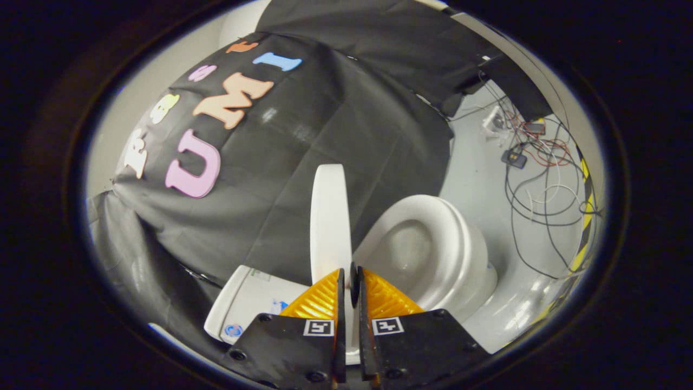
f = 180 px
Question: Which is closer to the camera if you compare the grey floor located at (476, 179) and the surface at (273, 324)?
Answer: When the grey floor located at (476, 179) and the surface at (273, 324) are compared by distance to the camera, the closer is the surface at (273, 324).

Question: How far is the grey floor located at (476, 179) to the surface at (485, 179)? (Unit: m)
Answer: The distance separating the grey floor located at (476, 179) and the surface at (485, 179) is roughly 0.053 m.

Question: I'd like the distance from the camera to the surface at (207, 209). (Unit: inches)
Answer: Relative to the camera, the surface at (207, 209) sits at a depth of 22.1 in.

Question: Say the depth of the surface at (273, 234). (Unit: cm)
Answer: The surface at (273, 234) sits 65.6 cm from the camera.

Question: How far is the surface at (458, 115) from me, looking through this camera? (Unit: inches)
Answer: The depth of the surface at (458, 115) is 32.3 in.

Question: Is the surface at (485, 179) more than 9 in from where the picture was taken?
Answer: Yes

